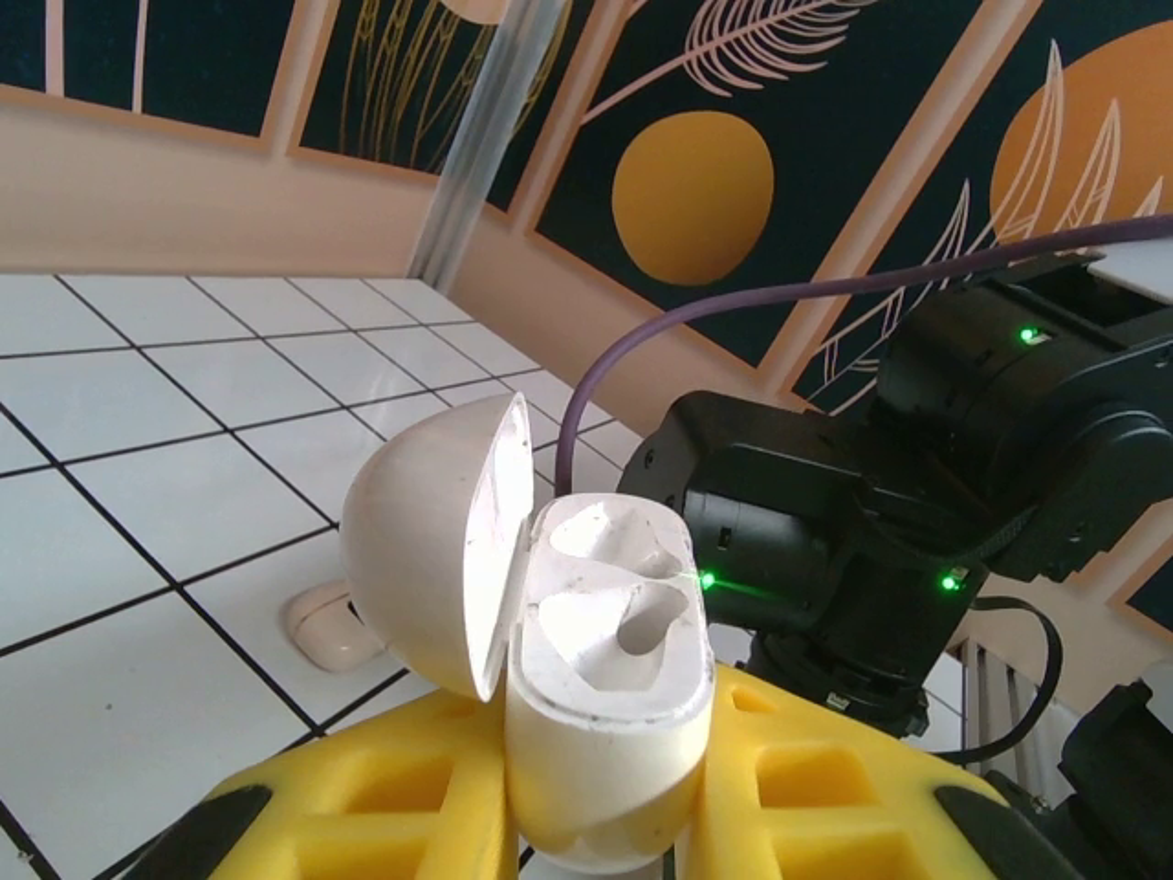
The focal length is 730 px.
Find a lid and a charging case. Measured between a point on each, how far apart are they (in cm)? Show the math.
Lid: at (437, 508), depth ~ 6.8 cm
Charging case: at (576, 596), depth ~ 7.5 cm
Difference across the image ~ 1.6 cm
Depth difference = 7.5 - 6.8 = 0.7 cm
Distance = sqrt(difference across the image**2 + depth difference**2) = sqrt(1.6**2 + 0.7**2) = 1.7 cm
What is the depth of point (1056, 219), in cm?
62.0
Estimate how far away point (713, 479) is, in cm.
20.7
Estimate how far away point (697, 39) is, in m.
0.728
